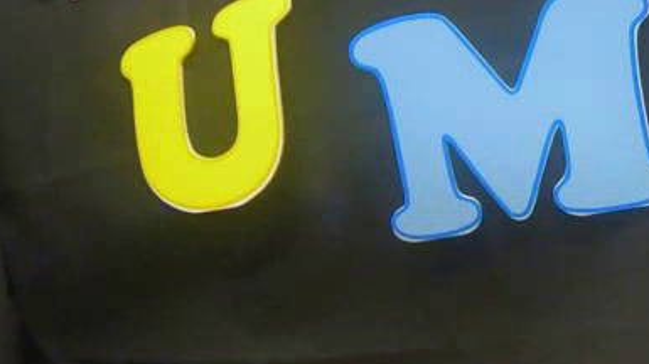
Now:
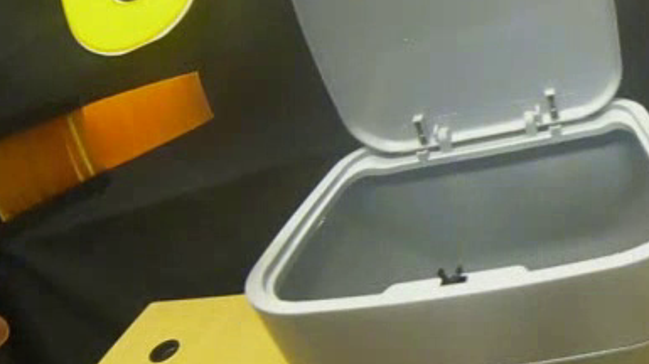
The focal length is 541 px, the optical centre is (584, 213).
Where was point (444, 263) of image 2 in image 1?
out of view
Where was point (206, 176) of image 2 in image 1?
[272, 348]
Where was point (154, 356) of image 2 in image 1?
out of view
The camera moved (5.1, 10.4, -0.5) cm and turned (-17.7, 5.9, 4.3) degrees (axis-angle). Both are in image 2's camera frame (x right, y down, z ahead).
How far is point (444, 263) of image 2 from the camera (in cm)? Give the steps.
Same point in image 1: out of view, so can't triangulate
Depth ≈ 38.8 cm
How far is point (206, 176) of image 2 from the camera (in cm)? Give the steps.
Same point in image 1: (272, 348)
Lens distortion: too large to triangulate
Depth ≈ 59.9 cm
